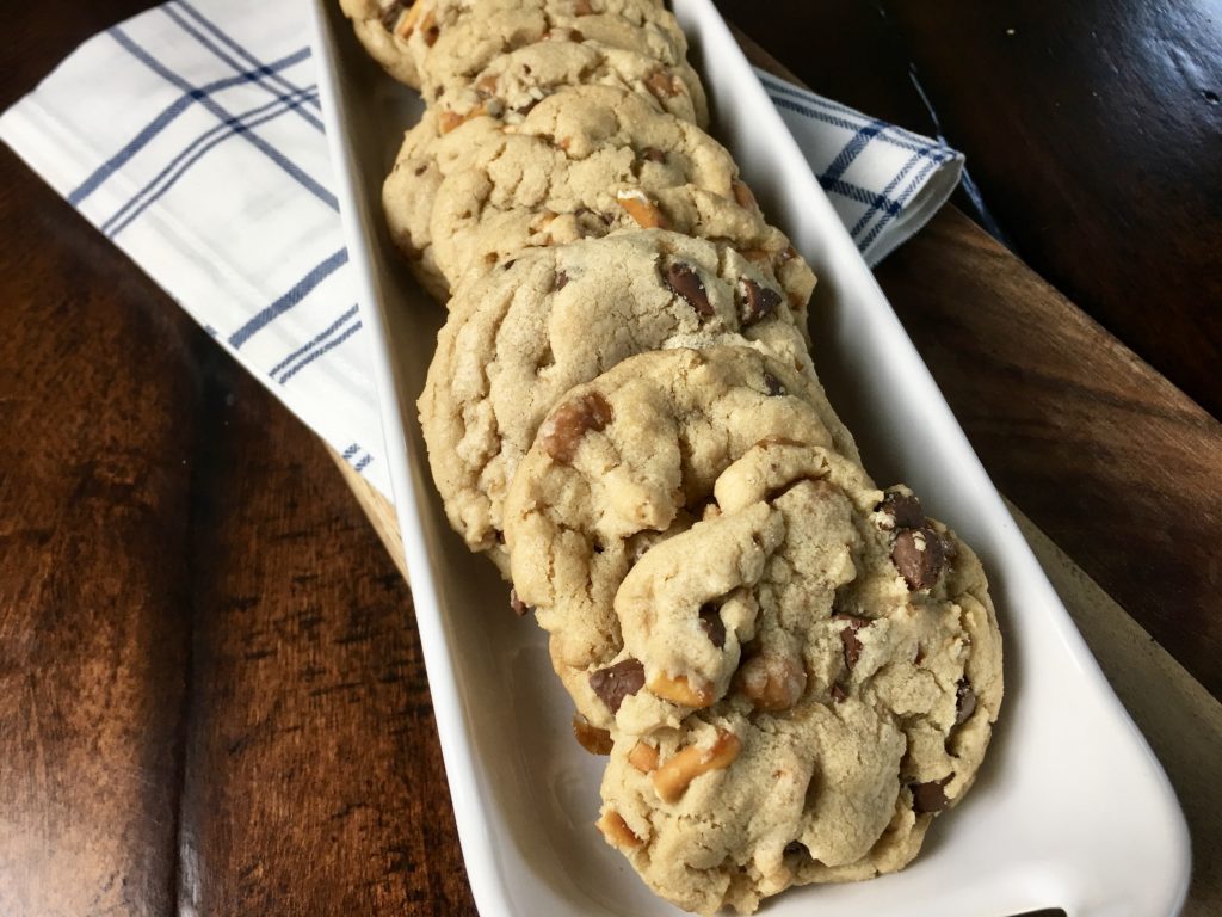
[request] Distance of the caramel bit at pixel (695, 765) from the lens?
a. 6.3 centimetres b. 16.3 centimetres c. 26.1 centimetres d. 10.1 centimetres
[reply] c
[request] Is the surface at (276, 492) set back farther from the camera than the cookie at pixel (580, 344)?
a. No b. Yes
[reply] b
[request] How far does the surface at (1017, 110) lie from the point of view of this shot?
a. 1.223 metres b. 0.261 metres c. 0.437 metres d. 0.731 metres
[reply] c
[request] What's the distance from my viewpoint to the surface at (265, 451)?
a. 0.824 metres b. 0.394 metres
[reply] b
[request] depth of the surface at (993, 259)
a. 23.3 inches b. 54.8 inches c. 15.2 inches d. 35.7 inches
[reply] c
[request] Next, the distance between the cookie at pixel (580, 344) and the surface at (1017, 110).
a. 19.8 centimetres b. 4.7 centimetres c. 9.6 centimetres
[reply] a
